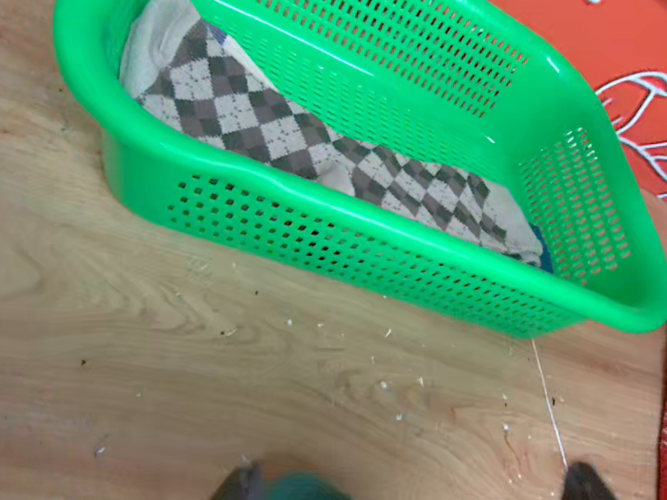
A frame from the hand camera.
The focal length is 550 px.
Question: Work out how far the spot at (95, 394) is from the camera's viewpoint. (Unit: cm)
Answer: 25.5

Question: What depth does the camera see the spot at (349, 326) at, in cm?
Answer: 33.0

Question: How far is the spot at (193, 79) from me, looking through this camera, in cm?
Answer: 31.6

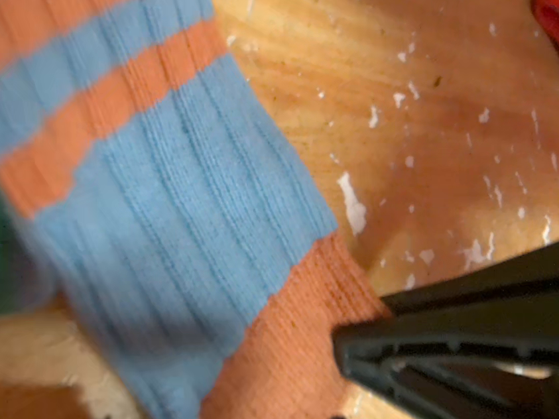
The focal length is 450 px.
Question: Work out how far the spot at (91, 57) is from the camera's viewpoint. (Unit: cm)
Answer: 9.0

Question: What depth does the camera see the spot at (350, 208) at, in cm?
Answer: 15.4

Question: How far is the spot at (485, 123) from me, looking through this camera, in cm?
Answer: 21.8

